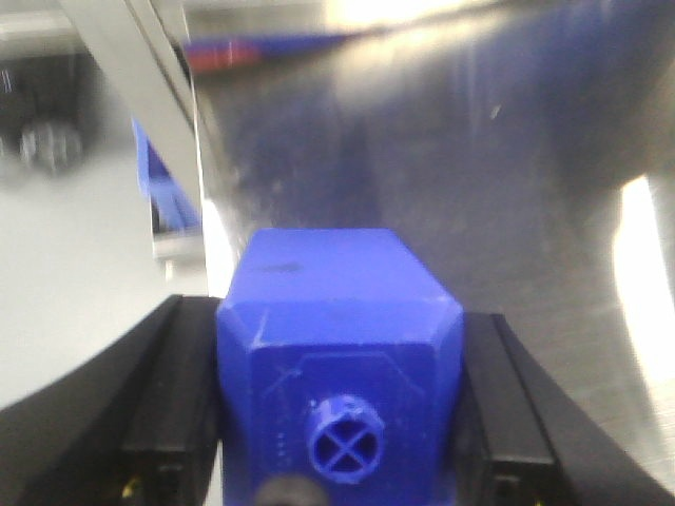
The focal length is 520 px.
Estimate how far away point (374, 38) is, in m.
0.484
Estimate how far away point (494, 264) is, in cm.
37.8
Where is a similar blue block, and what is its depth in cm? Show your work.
Location: (341, 332)
Edge pixels: (218, 367), (460, 367)
Size in the image = 460 - 218 = 242 px
Real size: about 4.1 cm
Distance from the camera = focal length * real size / size in the image = 520 * 4.1 / 242 = 8.8 cm
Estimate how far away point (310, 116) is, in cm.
44.9
